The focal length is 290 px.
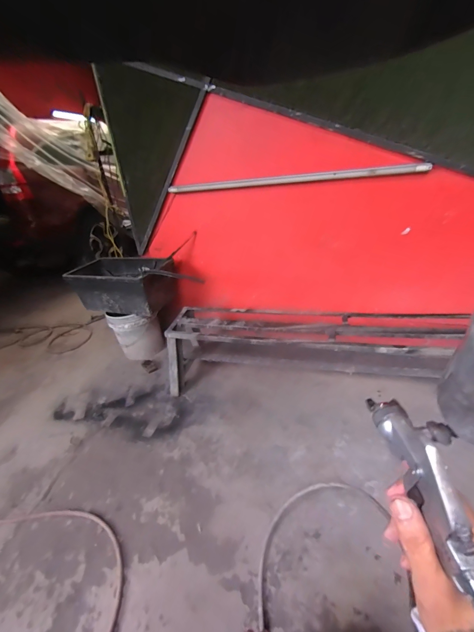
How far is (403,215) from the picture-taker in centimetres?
132.8

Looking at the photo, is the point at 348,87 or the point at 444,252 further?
the point at 444,252

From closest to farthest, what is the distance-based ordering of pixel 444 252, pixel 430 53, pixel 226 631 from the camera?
pixel 226 631 < pixel 430 53 < pixel 444 252

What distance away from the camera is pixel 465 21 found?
97.3cm

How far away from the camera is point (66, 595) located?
31.40 inches

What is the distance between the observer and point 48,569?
0.851 meters

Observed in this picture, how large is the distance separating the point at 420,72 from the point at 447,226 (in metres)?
0.598

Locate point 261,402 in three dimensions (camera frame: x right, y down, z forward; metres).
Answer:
(0.112, 0.402, 1.348)

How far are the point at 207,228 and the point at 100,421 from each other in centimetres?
110.7

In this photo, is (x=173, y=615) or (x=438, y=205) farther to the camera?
(x=438, y=205)

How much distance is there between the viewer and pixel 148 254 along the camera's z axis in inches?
66.73

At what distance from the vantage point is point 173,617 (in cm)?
74.2

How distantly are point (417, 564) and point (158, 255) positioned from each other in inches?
66.31

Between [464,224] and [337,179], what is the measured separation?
57.0cm

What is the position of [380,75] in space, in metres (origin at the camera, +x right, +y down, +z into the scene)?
(0.543, -0.913, 1.100)

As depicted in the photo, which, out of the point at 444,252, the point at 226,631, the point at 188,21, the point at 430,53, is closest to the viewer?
the point at 226,631

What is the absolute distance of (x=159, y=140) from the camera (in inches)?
57.47

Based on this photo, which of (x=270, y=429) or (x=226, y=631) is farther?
(x=270, y=429)

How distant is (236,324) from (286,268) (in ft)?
1.575

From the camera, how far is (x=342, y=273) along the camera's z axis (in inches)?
60.69

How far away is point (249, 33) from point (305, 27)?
222 mm

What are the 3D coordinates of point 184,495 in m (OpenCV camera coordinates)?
(-0.186, 0.632, 1.019)

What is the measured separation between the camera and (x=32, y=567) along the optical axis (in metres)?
0.854
